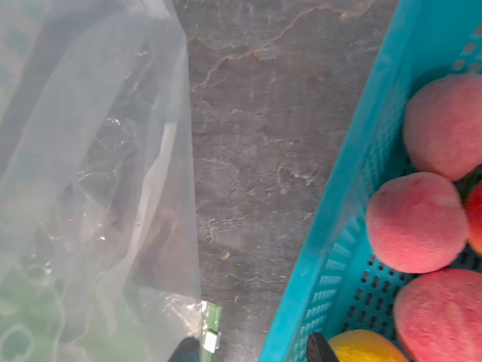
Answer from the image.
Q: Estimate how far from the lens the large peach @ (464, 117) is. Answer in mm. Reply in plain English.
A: It's about 189 millimetres away.
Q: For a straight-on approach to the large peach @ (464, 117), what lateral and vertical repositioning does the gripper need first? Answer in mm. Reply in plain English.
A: I'd say 141 millimetres right and 49 millimetres up.
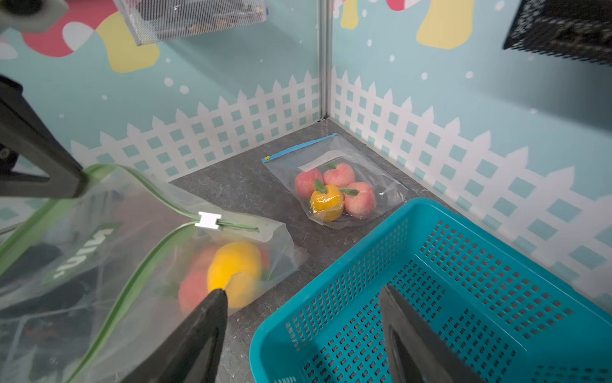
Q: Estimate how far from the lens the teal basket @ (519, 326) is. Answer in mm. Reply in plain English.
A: It's about 309 millimetres away.
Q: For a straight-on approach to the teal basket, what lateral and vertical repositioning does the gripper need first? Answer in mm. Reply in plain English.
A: I'd say 314 millimetres right and 220 millimetres down.
